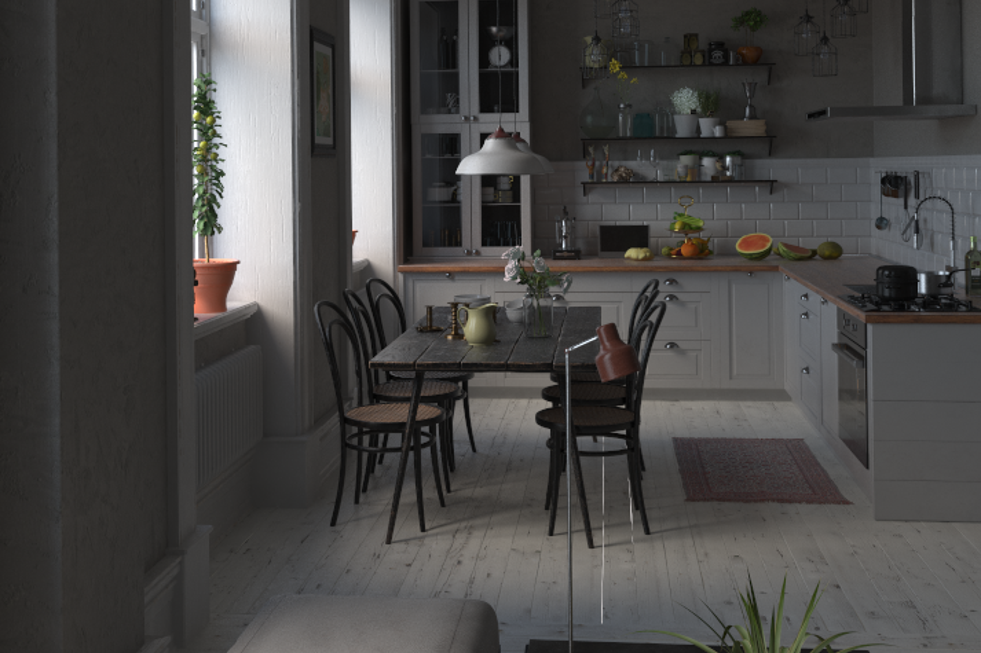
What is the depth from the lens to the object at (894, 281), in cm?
526.7
